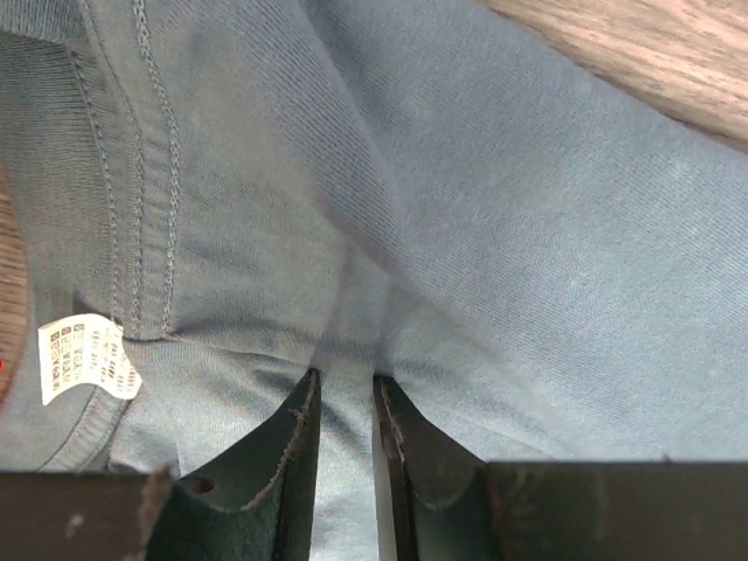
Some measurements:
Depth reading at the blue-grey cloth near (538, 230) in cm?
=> around 12.7 centimeters
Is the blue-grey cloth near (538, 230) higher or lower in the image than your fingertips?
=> higher
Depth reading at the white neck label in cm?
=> around 14.3 centimeters
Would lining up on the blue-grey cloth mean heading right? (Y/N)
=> Y
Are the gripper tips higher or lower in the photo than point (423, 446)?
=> higher
